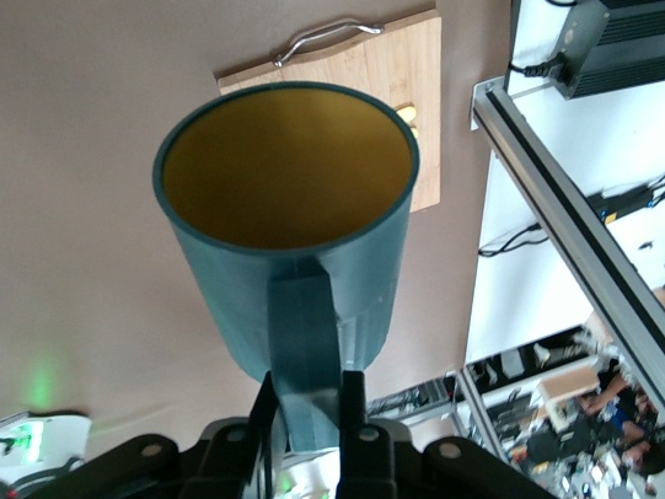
What's nearer the camera in this picture, the spot at pixel (x=20, y=234) or the cup located at (x=291, y=219)? Answer in JSON. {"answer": "cup located at (x=291, y=219)"}
how far away is the spot at pixel (x=132, y=248) from the camera in this shot
In m, please. A rough figure will do. Answer in JSON. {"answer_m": 0.67}
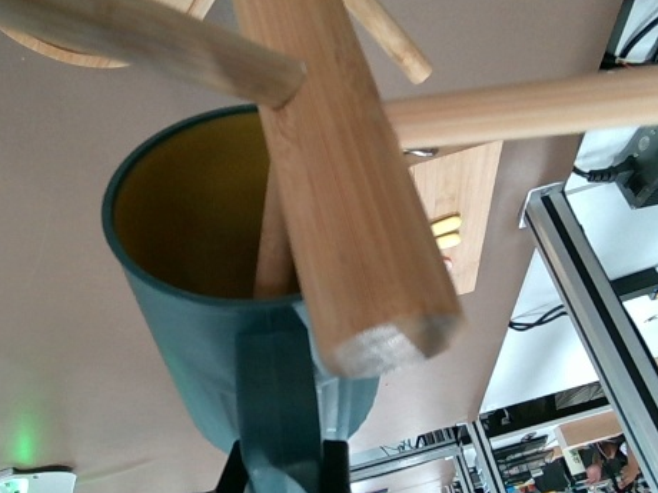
What's nearer the camera in this picture, the thin peg located at (x=272, y=242) or the spot at pixel (x=13, y=395)? Answer in JSON. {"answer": "thin peg located at (x=272, y=242)"}
how far away is the spot at pixel (x=10, y=456) from the camera in this shot
In m, please. A rough figure will do. Answer in JSON. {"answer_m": 0.98}
